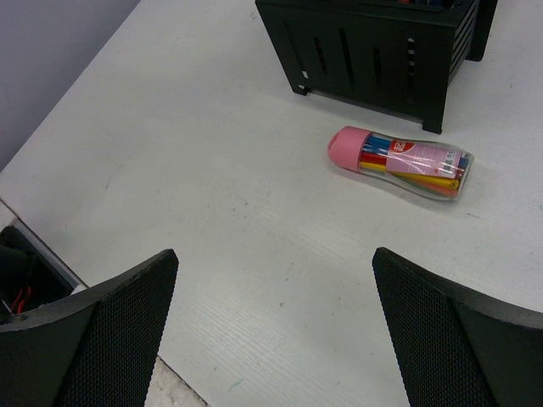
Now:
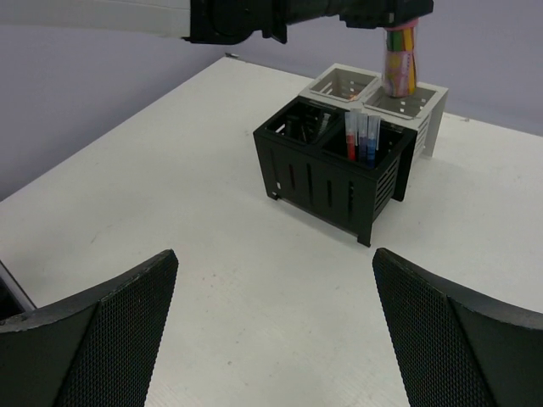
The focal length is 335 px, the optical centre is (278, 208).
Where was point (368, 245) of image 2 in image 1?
[439, 132]
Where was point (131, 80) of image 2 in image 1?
out of view
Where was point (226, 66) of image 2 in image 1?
out of view
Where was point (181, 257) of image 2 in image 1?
[203, 188]
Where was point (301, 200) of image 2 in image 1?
[338, 87]
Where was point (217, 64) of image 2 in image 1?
out of view
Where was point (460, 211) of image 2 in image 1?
out of view
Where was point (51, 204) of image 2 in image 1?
[56, 154]
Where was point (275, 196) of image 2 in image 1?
[303, 90]
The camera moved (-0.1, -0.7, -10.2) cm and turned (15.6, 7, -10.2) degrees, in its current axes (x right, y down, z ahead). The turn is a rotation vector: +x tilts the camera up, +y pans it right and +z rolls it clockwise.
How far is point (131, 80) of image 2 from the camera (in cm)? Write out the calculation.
Same point in image 1: out of view, so can't triangulate
Depth by eye ≈ 80.0 cm
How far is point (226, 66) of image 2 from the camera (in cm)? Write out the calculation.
Same point in image 1: out of view, so can't triangulate
Depth by eye ≈ 89.5 cm
